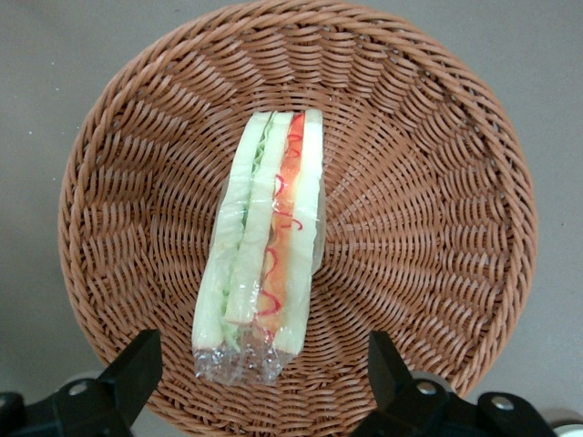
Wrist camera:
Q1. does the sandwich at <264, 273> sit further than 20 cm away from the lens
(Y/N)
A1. N

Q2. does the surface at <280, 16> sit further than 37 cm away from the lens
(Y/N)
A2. N

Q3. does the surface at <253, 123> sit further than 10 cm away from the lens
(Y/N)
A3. Y

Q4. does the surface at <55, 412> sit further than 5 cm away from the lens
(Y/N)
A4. Y

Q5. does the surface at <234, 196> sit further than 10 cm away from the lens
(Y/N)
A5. Y

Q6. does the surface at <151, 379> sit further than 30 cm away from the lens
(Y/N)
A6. N

